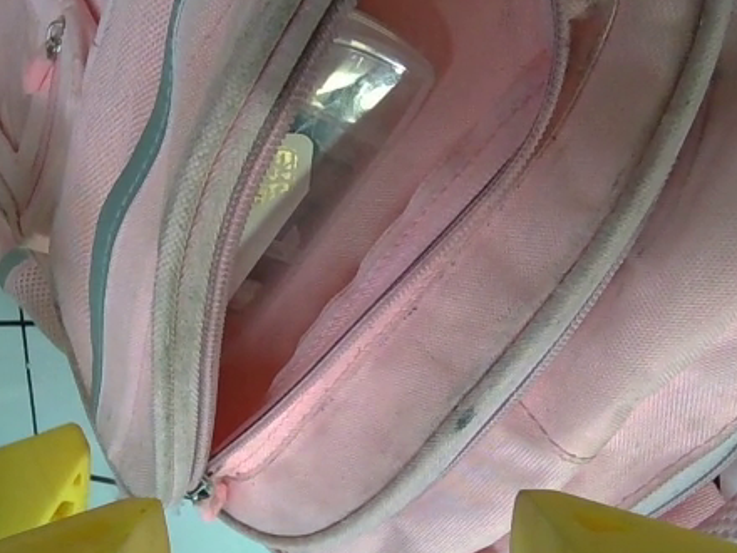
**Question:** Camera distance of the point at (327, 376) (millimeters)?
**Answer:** 178

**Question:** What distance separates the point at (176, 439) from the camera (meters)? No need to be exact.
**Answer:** 0.18

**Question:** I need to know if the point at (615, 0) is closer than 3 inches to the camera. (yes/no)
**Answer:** No.

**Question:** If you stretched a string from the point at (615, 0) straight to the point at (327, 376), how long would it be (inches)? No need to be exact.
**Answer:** 5

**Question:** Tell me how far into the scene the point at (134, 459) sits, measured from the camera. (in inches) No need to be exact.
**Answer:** 8

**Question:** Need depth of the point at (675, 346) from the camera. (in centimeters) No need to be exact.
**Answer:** 15

